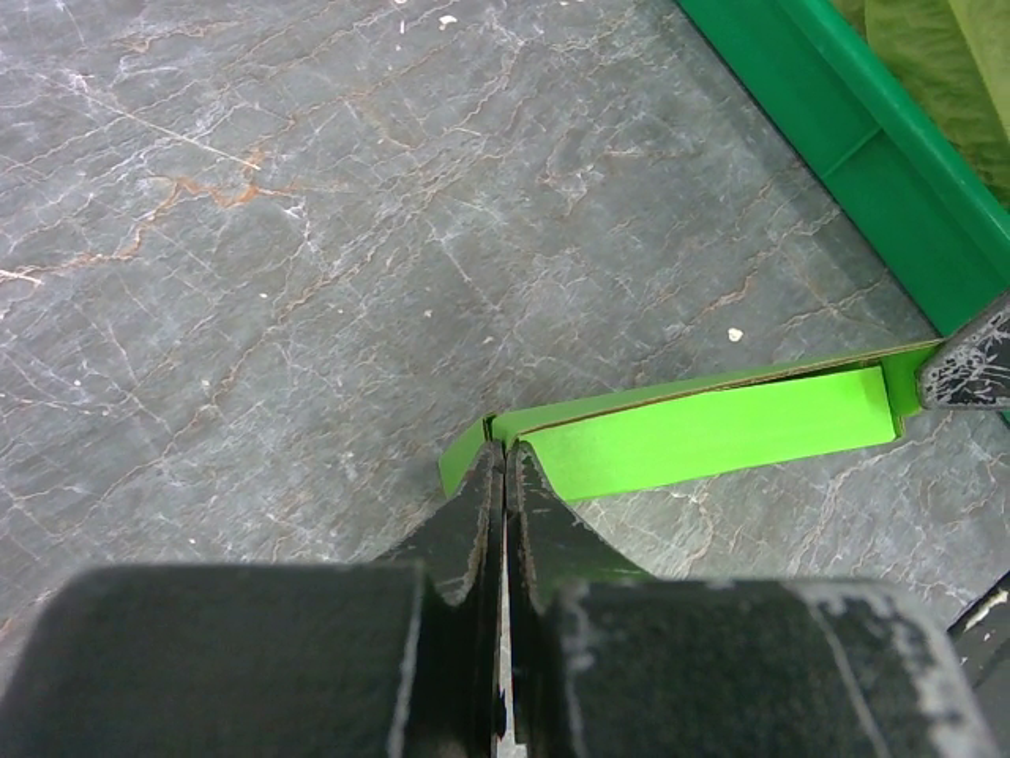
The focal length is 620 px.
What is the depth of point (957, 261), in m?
0.27
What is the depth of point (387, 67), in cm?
28.1
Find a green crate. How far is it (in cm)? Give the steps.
Location: (938, 228)
Edges: (813, 168), (906, 95)
Apparent span = sqrt((906 - 813)**2 + (168 - 95)**2) = 118 px
True span ~ 5.6 cm
Depth = focal length * true span / apparent span = 620 * 5.6 / 118 = 29.4 cm
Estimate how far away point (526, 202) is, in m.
0.27
